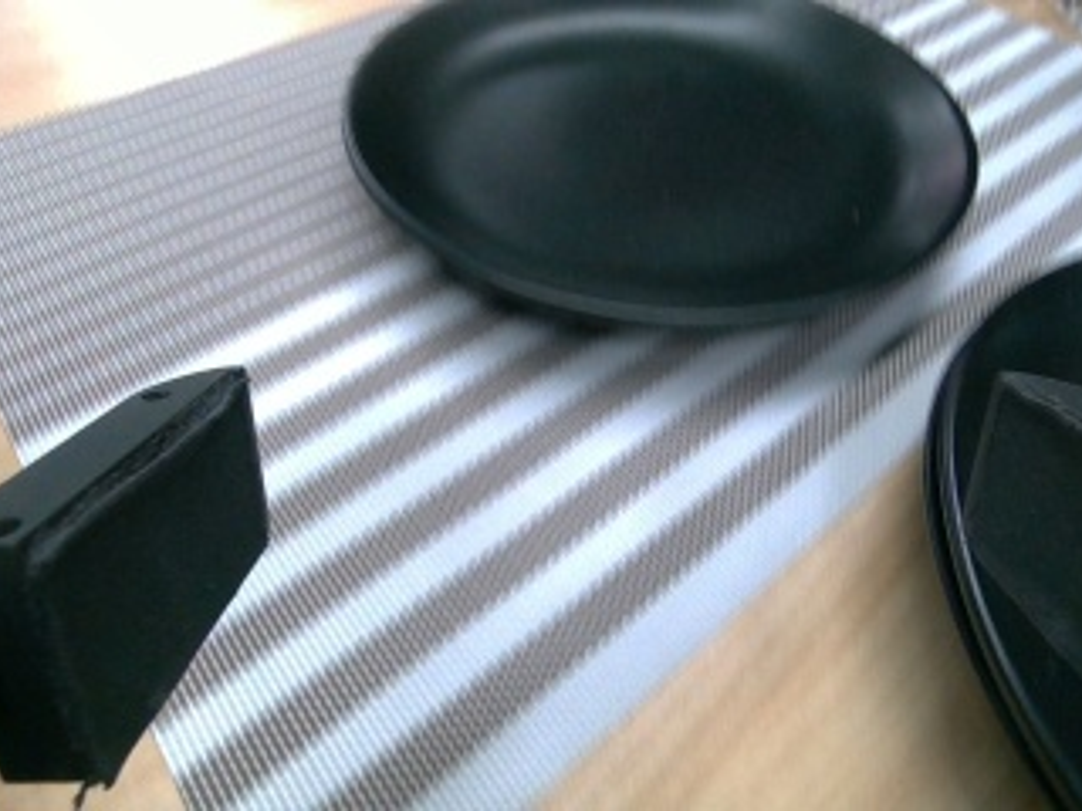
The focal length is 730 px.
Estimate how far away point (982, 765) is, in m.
0.15
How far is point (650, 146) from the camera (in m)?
0.27
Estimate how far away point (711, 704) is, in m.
0.16
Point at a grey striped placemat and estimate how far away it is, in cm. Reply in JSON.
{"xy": [549, 484], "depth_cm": 18.8}
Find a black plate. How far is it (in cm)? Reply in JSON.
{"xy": [684, 163], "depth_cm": 26.2}
